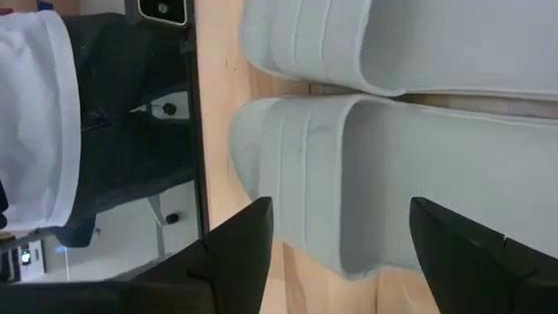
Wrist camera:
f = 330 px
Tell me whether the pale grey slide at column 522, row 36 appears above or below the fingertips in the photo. In the photo, the pale grey slide at column 522, row 36 is above the fingertips.
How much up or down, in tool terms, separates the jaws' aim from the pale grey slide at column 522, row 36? 5.4 centimeters up.
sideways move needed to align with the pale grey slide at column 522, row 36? 8.2 centimeters to the right, approximately.
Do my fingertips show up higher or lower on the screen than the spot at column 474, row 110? The fingertips are lower in the camera image.
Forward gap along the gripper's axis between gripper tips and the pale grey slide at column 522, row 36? 6.0 centimeters.
